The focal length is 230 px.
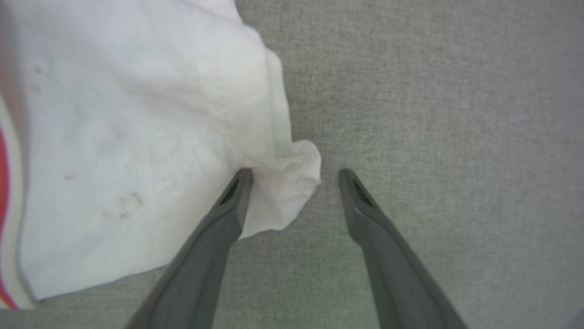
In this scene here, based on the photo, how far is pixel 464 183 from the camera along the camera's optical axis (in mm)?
113

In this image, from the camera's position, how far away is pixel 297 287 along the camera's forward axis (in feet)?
0.342

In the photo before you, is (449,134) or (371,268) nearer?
(371,268)

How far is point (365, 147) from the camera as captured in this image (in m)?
0.104

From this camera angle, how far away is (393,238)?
0.070 meters

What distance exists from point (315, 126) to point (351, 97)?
22 millimetres

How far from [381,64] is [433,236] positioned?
3.52 inches

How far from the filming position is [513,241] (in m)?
0.120

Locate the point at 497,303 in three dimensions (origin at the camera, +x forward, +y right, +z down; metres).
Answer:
(0.122, 0.120, 0.082)

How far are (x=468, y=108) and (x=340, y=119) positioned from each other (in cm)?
7.0

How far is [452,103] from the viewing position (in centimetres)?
10.9

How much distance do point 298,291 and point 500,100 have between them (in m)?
0.144

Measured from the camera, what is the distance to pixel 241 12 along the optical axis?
0.305ft

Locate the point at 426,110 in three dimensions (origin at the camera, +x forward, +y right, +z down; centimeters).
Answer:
(10.7, 6.6, -2.5)

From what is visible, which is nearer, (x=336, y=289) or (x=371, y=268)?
(x=371, y=268)

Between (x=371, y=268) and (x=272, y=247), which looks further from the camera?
(x=272, y=247)

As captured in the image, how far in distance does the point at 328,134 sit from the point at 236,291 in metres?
0.083

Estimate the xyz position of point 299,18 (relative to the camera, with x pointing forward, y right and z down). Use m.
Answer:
(0.097, 0.004, -0.063)

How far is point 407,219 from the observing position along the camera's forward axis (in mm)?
109

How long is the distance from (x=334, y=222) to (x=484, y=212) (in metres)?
0.084

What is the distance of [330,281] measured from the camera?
0.348 ft
